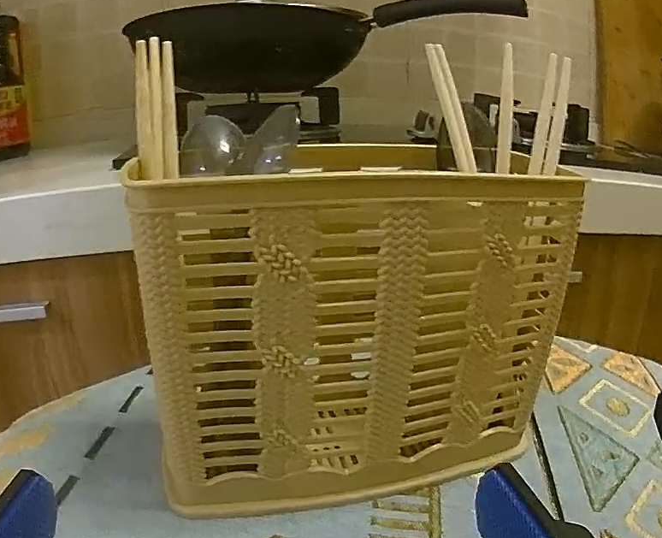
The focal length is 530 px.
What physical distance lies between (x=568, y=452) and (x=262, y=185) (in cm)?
22.0

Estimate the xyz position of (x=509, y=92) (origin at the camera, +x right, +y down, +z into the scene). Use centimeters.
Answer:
(8.7, -8.6, 23.4)

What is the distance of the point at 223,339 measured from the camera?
0.602 feet

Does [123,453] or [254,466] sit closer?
[254,466]

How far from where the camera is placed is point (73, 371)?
402 millimetres

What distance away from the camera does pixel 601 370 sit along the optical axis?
34.1 centimetres

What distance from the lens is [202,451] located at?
20.1 centimetres

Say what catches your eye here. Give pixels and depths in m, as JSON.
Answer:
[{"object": "black wok", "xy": [260, 49], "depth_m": 0.553}, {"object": "tan utensil basket", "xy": [354, 344], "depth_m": 0.197}]

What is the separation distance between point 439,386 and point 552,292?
0.068 m

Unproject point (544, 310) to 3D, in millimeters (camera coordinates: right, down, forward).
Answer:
(98, 17, 226)

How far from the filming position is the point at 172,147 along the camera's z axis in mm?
216

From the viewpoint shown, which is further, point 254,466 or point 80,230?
point 80,230

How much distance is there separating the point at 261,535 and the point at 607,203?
42.6cm

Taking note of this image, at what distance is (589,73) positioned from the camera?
105.1cm

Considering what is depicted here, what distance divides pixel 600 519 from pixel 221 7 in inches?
21.47

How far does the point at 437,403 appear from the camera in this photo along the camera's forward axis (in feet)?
0.727

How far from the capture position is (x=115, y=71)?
85.9cm

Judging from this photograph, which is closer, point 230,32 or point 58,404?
point 58,404
